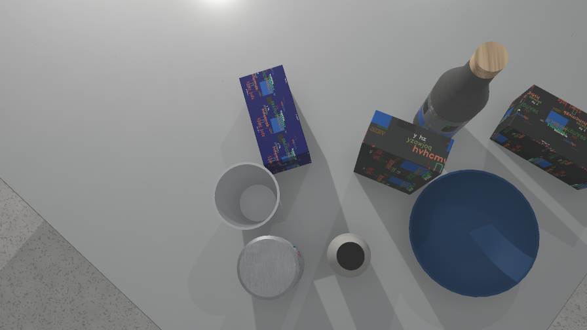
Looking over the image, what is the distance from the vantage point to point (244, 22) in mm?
684

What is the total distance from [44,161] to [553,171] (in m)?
0.747

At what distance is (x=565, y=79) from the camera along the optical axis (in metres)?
0.624

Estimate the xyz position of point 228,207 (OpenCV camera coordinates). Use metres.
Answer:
(-0.087, 0.058, 0.579)

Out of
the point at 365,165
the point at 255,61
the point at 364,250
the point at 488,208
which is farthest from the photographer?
the point at 255,61

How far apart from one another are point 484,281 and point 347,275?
200 mm

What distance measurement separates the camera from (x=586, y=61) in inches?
24.65

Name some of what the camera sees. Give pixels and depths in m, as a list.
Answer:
- bottle [348,255]: 0.462 m
- box [275,120]: 0.570 m
- can [270,267]: 0.501 m

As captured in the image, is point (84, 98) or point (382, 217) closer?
point (382, 217)

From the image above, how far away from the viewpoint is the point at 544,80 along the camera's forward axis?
626 millimetres

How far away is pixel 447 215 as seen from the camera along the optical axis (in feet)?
1.962

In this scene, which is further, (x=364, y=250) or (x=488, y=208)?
(x=488, y=208)

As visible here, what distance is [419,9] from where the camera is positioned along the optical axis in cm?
66.3

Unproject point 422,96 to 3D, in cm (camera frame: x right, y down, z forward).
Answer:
(19.0, -10.1, 63.7)

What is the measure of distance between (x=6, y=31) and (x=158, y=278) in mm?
490

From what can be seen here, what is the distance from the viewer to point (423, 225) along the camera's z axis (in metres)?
0.590

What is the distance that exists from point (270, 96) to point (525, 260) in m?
0.392

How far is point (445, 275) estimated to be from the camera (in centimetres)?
56.7
